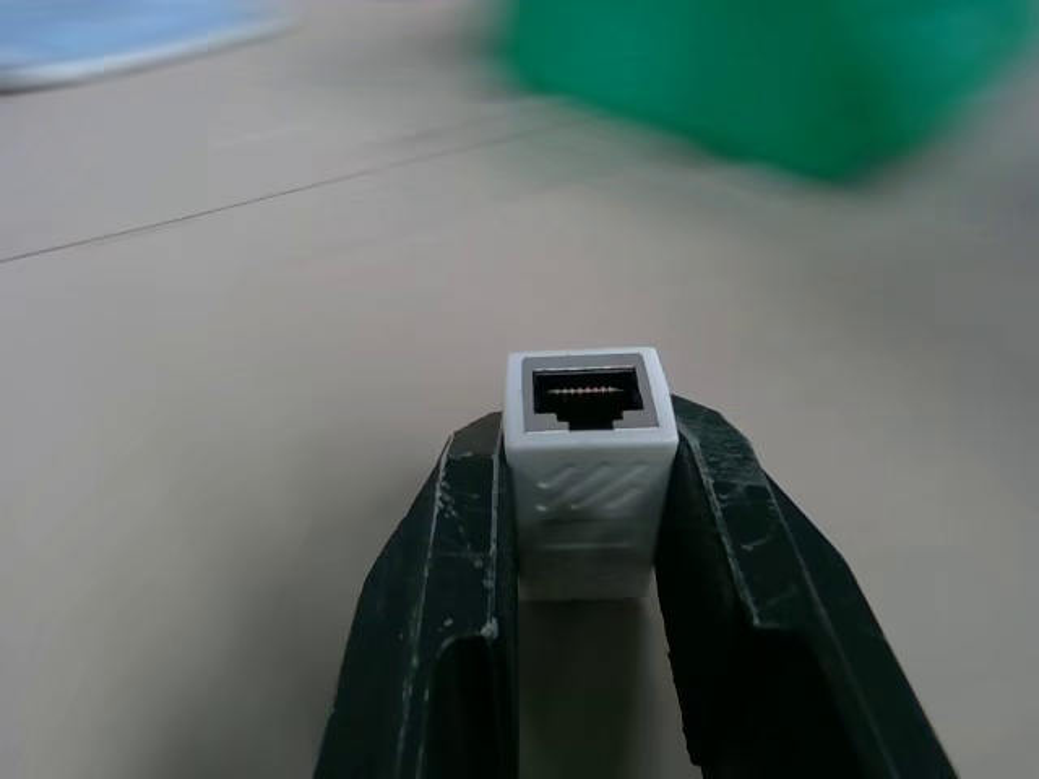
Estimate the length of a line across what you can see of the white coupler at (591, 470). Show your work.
Real span ≈ 3.4 cm
Opposite edges: (586, 351), (598, 597)
Span in pixels = √((598 - 586)² + (597 - 351)²) = 246 px
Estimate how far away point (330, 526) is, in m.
0.10
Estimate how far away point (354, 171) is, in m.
0.21
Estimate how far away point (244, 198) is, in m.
0.20
